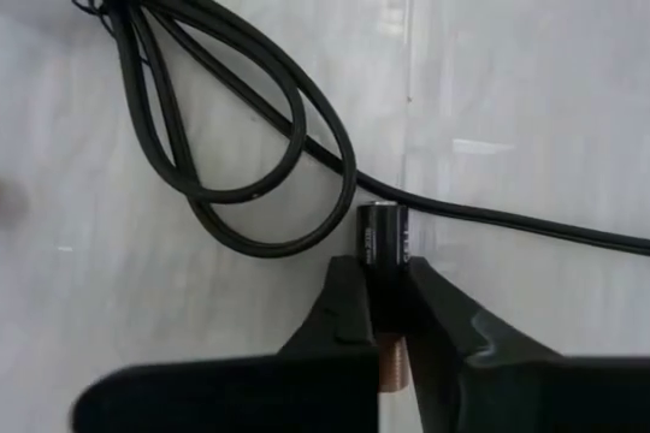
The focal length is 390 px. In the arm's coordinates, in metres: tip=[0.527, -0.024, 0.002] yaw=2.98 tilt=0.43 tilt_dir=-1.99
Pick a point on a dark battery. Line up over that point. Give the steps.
Dark battery: pixel (382, 236)
Where the gripper would land: (396, 282)
Gap right in the image: about -0.007 m
Gap up in the image: about 0.012 m
Image right, in the arm's axes = (cos(yaw), sin(yaw)) = (cos(2.98), sin(2.98)) = (-0.987, 0.161)
Image up, in the arm's axes = (-sin(yaw), cos(yaw)) = (-0.161, -0.987)
Move = gap right * image right + gap up * image up = -0.007 * (-0.987, 0.161) + 0.012 * (-0.161, -0.987) = (0.005, -0.013) m
New position = tip + move = (0.527, -0.024) + (0.005, -0.013) = (0.532, -0.037) m
Distance to move = sqrt(0.005^2 + (-0.013)^2) = 0.014 m
Lined up already (within 0.02 m)? 0.014 < 0.02, so yes
